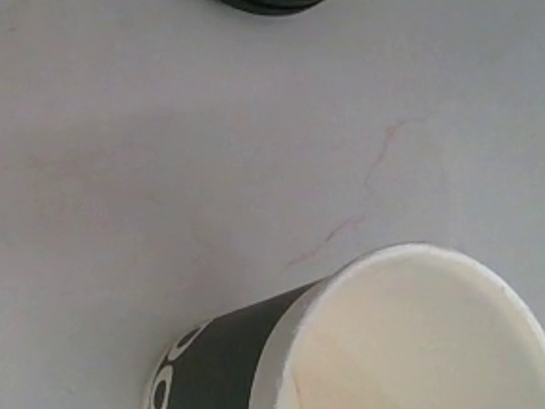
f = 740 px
Could you estimate how far the point at 59,102 is from the camera? around 25.9 centimetres
Could you estimate how far the point at 412,66 is from the camera? around 35.3 centimetres
Could you estimate how far the point at 315,234 is from the camera? around 30.6 centimetres
Could you estimate how far the point at 347,4 is from the camera? around 34.1 centimetres
Could you estimate how far the point at 434,178 is from the camera? around 34.6 centimetres
Could you estimate how far the point at 183,178 is from the camera? around 28.0 centimetres
